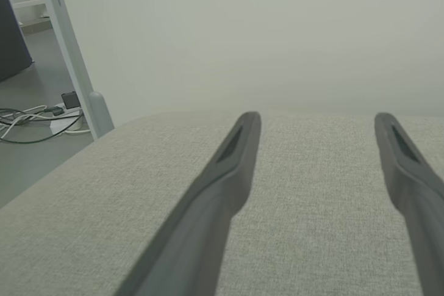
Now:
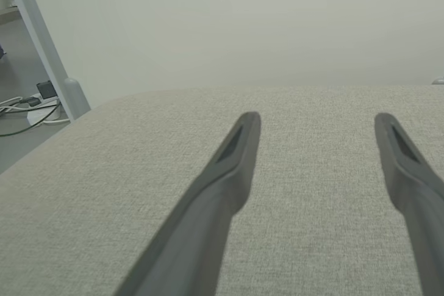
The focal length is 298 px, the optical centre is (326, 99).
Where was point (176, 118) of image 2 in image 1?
[200, 142]
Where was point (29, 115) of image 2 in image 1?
[52, 124]
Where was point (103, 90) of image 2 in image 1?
[126, 104]
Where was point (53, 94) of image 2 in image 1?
[77, 104]
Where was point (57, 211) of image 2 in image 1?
[82, 234]
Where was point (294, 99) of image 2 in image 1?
[316, 128]
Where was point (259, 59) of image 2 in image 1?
[279, 82]
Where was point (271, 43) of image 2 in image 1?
[291, 67]
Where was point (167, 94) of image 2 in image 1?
[191, 116]
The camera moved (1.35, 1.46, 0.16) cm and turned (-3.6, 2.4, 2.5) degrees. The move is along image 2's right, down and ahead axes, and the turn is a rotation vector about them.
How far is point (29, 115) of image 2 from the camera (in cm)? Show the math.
In image 1: (52, 124)
Lens distortion: too large to triangulate
Estimated depth ≈ 110.1 cm
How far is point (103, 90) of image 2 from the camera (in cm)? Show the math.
In image 1: (126, 104)
Lens distortion: too large to triangulate
Estimated depth ≈ 82.7 cm
